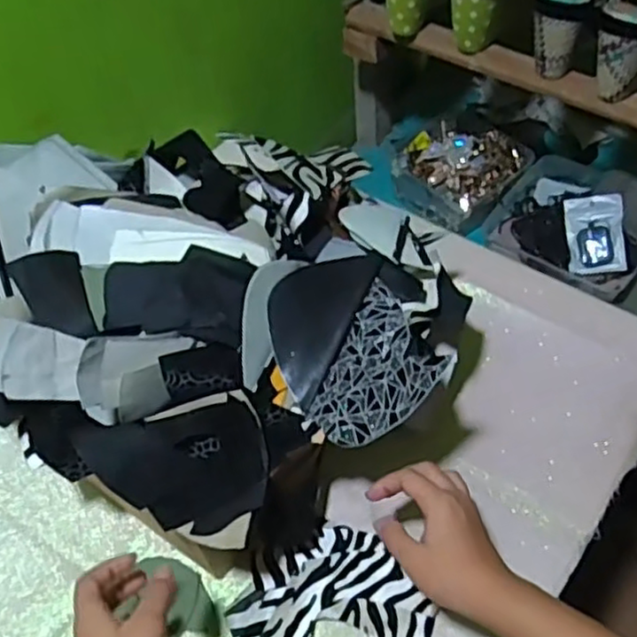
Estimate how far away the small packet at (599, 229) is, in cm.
87.8
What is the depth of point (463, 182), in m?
0.960
